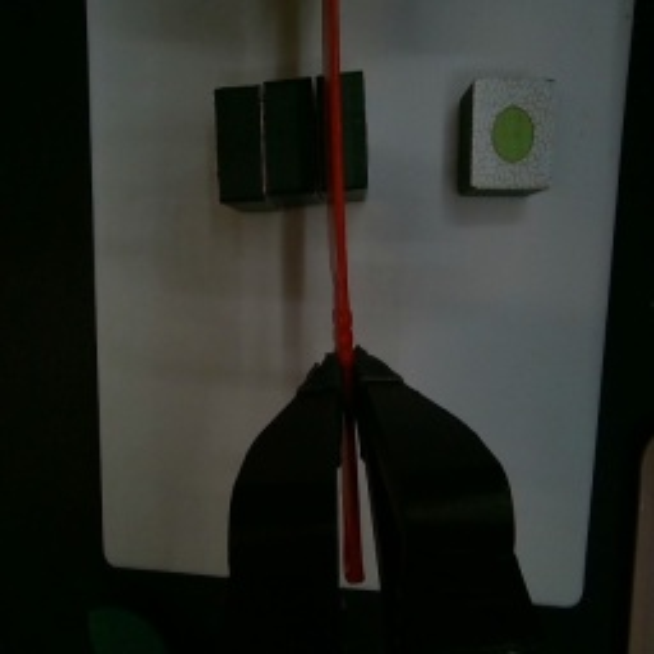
I'm wondering how far the roll near (289,136) is from the spot at pixel (37,489). Reply in plain English. -> Estimated: 21.6 centimeters.
How far does the camera sit from the spot at pixel (192,297)? Reply in plain English. -> About 21.7 centimeters from the camera.
In this picture, how far from the camera is the roll near (289,136)? Reply in plain English. -> I'd estimate 16.7 centimeters.
What's the camera's distance to the spot at pixel (614,287)? Reply in plain English. -> I'd say 20.3 centimeters.
When you look at this photo, can you tell me which of the two, the spot at pixel (458,550) or the spot at pixel (37,489), is positioned farther away from the camera that took it? Reply in plain English. -> The spot at pixel (37,489) is further.
